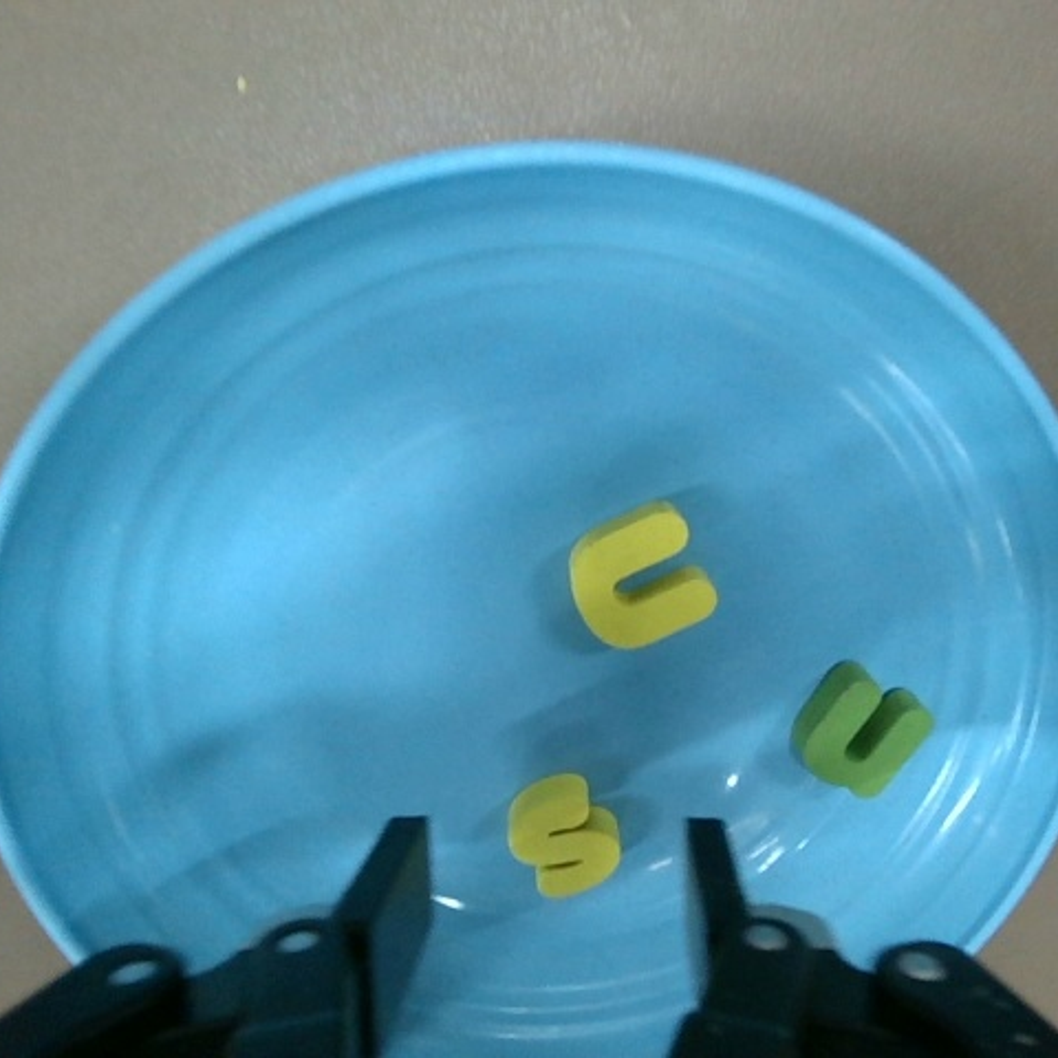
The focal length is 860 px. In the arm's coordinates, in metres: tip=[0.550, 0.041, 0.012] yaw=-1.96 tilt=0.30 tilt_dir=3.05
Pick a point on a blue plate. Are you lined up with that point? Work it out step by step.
Blue plate: at (272, 618)
Where the gripper would land: (553, 840)
Gap right in the image ≈ -0.049 m
Gap up in the image ≈ 0.049 m
Image right, in the arm's axes = (cos(yaw), sin(yaw)) = (cos(-1.96), sin(-1.96)) = (-0.379, -0.925)
Image up, in the arm's axes = (-sin(yaw), cos(yaw)) = (0.925, -0.379)
Move = gap right * image right + gap up * image up = -0.049 * (-0.379, -0.925) + 0.049 * (0.925, -0.379) = (0.064, 0.027) m
Target = tip + move = (0.550, 0.041) + (0.064, 0.027) = (0.614, 0.068) m
Length of the move = sqrt(0.064^2 + 0.027^2) = 0.069 m
Lined up (within 0.02 m)? 0.069 >= 0.02, so no
